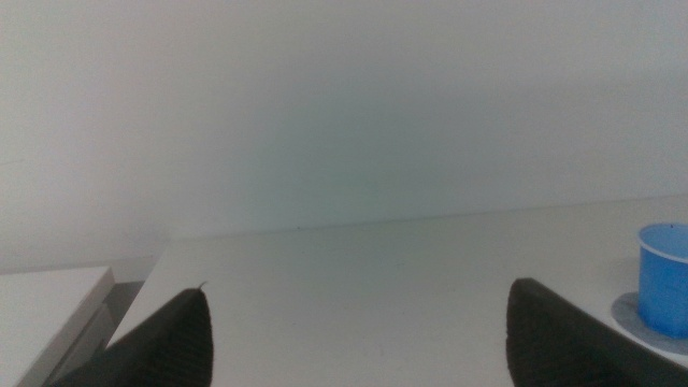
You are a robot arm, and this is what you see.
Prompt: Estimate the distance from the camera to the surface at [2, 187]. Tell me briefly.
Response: 615 millimeters from the camera.

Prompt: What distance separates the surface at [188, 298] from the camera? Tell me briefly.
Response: Estimated at 106 millimeters.

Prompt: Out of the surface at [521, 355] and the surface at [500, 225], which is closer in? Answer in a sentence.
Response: Pretty sure it's the surface at [521, 355].

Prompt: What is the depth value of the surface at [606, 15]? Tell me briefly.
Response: 581 millimeters.

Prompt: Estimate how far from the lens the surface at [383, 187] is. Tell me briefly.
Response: About 646 millimeters from the camera.

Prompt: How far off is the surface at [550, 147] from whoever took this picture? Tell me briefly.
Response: 640 millimeters from the camera.

